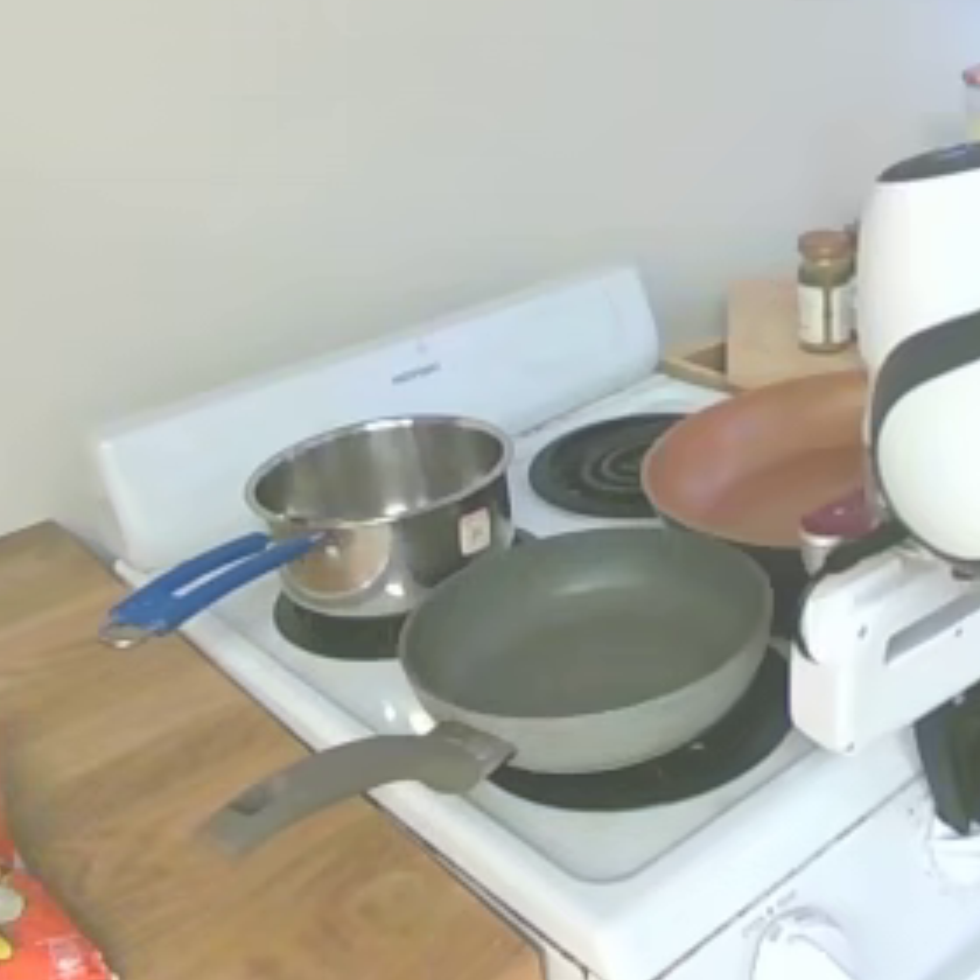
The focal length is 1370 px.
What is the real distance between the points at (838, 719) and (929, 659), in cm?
5.7
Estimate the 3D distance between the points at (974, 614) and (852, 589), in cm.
7.7
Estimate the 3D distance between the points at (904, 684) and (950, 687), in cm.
3.4
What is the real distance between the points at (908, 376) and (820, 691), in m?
0.186
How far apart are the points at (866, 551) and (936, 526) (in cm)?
12.5
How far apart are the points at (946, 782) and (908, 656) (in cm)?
10.9
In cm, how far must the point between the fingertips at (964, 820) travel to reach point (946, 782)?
3.6
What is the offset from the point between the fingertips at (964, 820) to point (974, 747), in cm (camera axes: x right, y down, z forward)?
-0.1, -4.6, -3.0
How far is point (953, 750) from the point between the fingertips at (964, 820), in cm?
6.3
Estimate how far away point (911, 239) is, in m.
0.562
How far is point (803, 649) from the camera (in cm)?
60.8
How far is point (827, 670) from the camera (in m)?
0.597
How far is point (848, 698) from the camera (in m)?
0.598
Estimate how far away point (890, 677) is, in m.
0.613
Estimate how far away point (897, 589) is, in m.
0.602
